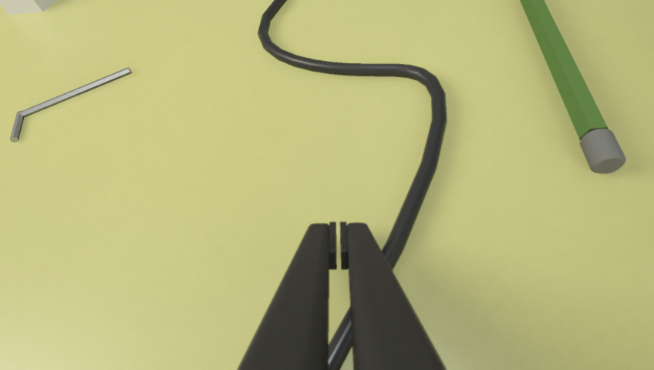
### How distant is point (531, 166) from point (308, 5)? Use centimetres. Roughly is fine. Write numbers in words.
fifteen centimetres

### what's the real distance the hex key at (62, 99) to the pencil at (574, 92)
Use centimetres. Roughly is fine. Write numbers in words.
twenty-four centimetres

### Not the pixel distance, the real one: how far is point (617, 79) from point (194, 28)? Use centimetres. Roughly is fine. Write numbers in words.
twenty-one centimetres

### From the camera, how far is the hex key at (62, 99)? Use centimetres. Roughly is fine. Write numbers in words.
twenty-one centimetres

### Taking depth into account, what's the distance between point (368, 117) and point (446, 173)? Use centimetres. Roughly is fine. Write numbers in words.
four centimetres

### Guess how far the pencil at (574, 92) is from the lens. Use centimetres. Roughly is fine. Write numbers in words.
thirteen centimetres

### Is it point (194, 28) or point (617, 79) that's farther from the camera?
point (194, 28)

